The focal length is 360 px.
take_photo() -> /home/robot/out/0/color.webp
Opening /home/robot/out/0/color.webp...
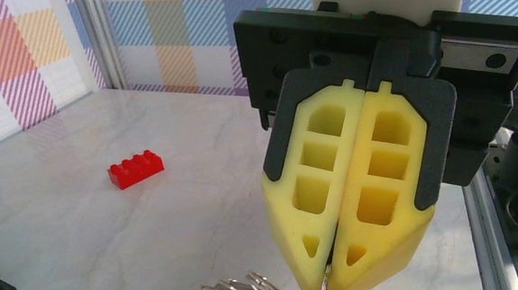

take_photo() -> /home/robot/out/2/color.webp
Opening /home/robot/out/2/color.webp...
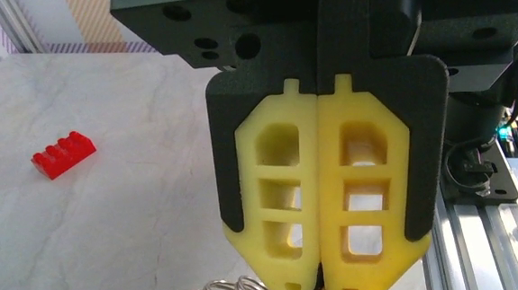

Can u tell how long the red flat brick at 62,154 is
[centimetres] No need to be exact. approximately 6 cm
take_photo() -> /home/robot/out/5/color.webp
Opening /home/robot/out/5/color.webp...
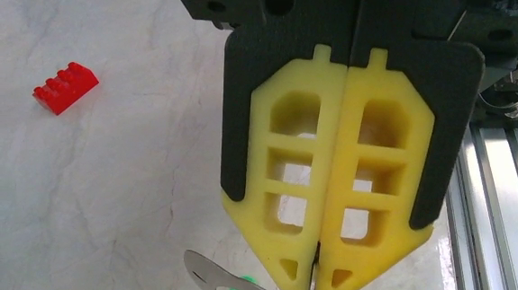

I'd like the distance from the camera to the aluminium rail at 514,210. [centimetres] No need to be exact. approximately 28 cm
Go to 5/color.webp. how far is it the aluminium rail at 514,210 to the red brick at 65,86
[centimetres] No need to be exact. approximately 47 cm
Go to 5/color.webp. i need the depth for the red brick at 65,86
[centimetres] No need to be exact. approximately 40 cm
